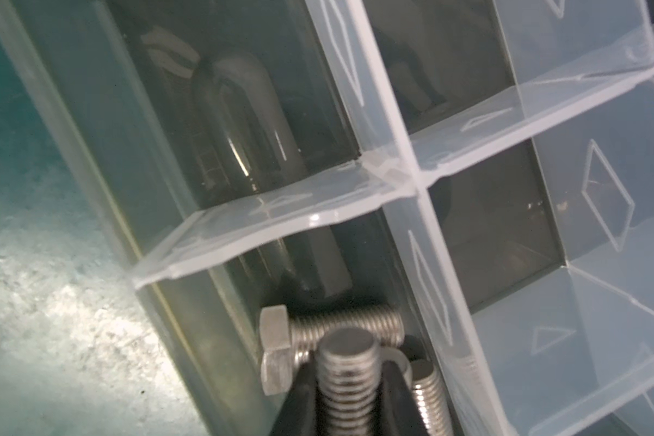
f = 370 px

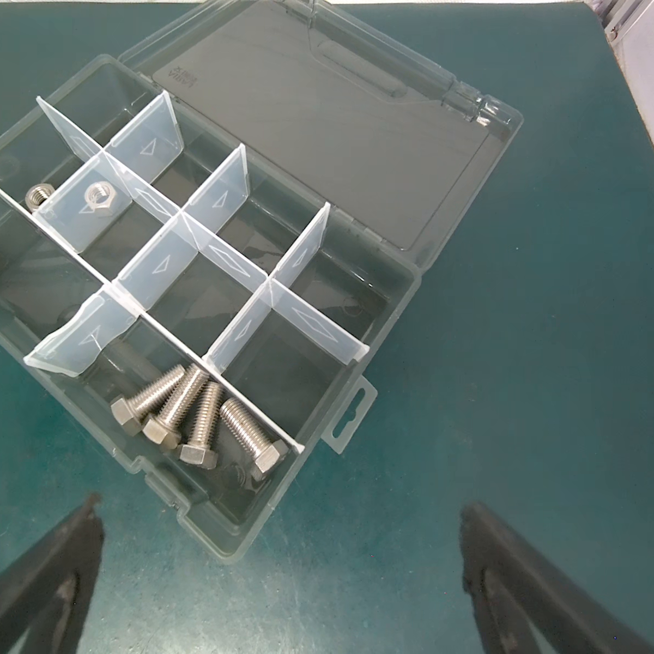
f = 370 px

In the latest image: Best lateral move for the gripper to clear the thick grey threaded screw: right.
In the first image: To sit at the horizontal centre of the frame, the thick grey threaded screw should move left.
